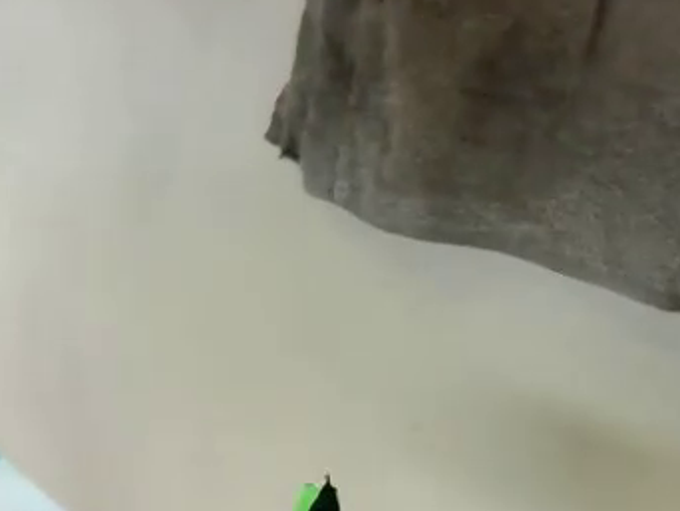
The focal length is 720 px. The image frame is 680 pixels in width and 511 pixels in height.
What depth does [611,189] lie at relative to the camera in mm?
200

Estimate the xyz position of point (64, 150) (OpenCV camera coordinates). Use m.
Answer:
(-0.147, -0.056, 0.365)

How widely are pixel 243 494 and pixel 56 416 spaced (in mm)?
147

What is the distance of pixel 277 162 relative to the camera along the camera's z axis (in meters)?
0.283

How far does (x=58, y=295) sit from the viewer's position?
37.8cm

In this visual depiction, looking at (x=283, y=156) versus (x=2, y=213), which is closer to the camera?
(x=283, y=156)

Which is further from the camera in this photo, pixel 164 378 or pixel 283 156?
pixel 164 378

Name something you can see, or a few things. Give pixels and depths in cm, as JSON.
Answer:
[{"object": "cloth", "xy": [543, 22], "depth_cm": 20.7}]

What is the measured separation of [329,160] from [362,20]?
0.051 meters

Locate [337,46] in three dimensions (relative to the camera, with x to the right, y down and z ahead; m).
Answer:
(-0.002, -0.074, 0.250)

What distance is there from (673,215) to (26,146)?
0.341m

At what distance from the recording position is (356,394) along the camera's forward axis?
269 millimetres

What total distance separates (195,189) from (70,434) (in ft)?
0.574

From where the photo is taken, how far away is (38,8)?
37.6 cm

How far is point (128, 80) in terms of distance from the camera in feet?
1.089

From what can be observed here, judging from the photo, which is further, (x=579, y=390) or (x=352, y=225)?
(x=352, y=225)

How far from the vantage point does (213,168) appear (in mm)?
302

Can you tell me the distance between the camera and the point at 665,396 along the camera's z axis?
20.4cm
